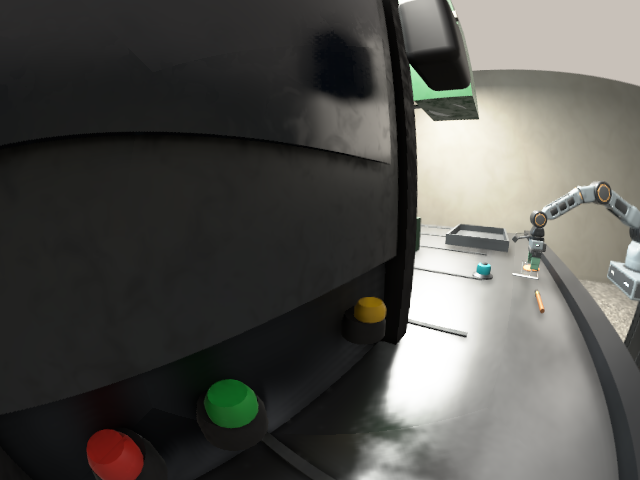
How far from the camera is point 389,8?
0.343m

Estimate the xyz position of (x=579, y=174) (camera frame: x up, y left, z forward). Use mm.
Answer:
(983, -3896, 2150)

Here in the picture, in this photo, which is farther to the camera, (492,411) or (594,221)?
(594,221)

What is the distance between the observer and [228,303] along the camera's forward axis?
0.187 m

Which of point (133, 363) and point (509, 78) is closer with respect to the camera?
point (133, 363)

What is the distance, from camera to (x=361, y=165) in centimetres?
31.7

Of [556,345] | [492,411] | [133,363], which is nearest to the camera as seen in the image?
[133,363]

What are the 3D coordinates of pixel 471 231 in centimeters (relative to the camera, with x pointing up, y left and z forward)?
(6.8, -121.4, 173.3)

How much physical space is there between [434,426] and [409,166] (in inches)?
17.05

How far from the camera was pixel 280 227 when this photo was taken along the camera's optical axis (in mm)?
222

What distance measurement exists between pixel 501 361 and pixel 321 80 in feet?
1.857

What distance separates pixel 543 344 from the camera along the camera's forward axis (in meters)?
0.369

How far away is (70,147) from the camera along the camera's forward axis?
0.083 meters

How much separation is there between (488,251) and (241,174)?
57.43 inches

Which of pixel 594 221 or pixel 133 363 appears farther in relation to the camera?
pixel 594 221

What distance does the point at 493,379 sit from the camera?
1.057 ft

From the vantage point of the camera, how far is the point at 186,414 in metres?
0.177

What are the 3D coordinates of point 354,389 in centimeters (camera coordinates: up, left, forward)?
(-25.1, -5.8, 36.1)

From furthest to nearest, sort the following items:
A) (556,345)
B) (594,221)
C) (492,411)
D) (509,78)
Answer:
(509,78)
(594,221)
(556,345)
(492,411)

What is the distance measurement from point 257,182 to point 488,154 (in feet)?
13.778

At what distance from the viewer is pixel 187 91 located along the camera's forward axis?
12.5 cm

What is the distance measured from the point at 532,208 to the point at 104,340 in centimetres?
437.1

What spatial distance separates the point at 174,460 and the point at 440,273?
98.3 cm
